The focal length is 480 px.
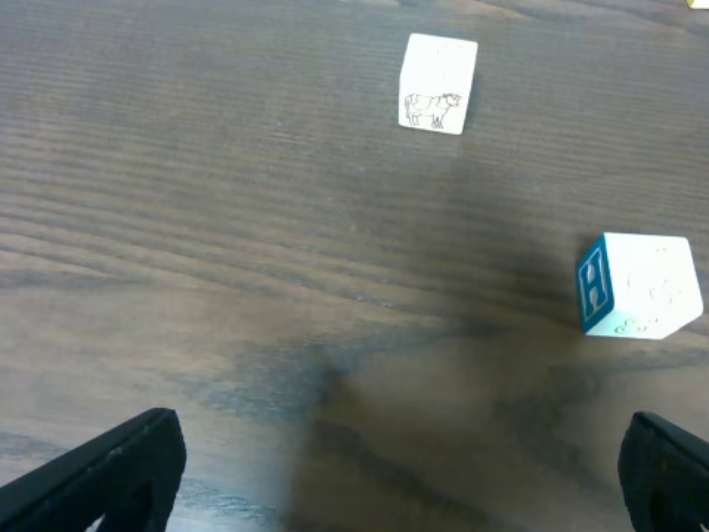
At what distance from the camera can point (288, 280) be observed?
195mm

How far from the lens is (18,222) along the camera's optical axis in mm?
215

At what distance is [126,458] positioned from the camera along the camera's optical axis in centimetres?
8.1

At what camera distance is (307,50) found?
251 millimetres

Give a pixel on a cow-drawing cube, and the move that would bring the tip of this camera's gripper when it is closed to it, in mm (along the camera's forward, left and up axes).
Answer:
(439,84), offset (104, -28, 110)

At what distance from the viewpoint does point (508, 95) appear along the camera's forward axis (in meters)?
0.231

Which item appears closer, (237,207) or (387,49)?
(237,207)

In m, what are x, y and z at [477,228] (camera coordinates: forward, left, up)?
(0.200, -0.053, 0.016)

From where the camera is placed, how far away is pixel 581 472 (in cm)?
15.7

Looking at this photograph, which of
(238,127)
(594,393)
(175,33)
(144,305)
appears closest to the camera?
(594,393)

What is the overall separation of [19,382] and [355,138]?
164 millimetres

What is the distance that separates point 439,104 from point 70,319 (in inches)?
6.76

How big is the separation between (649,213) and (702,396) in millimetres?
79

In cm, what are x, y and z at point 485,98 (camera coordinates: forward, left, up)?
(23.1, -6.5, 8.3)

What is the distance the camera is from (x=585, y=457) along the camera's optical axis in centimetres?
15.9

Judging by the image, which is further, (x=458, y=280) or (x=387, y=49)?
(x=387, y=49)

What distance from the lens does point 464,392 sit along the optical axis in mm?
172

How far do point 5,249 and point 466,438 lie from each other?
19.9 cm
